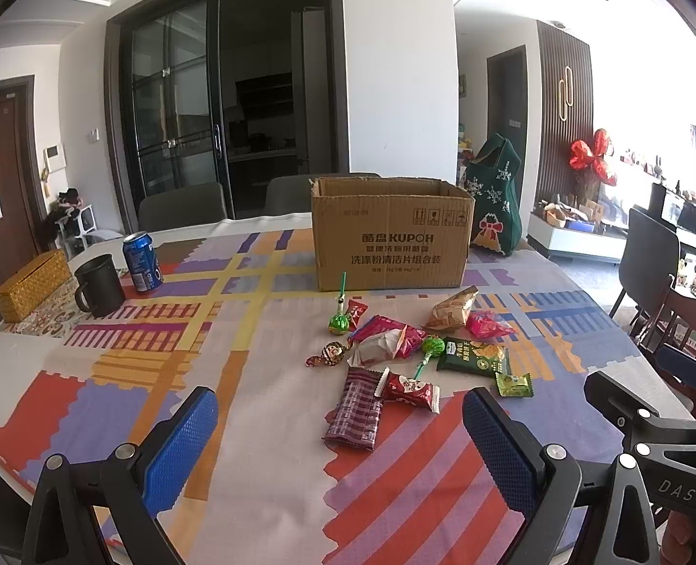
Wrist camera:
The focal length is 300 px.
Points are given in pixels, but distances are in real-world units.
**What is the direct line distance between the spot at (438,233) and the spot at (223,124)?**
~164cm

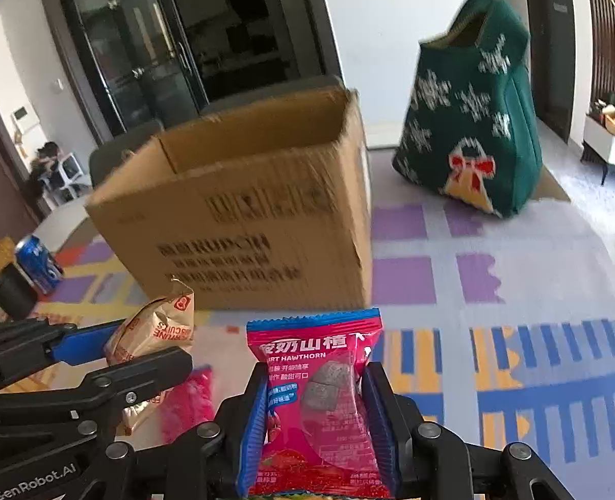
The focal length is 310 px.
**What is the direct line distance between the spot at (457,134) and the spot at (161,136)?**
~33cm

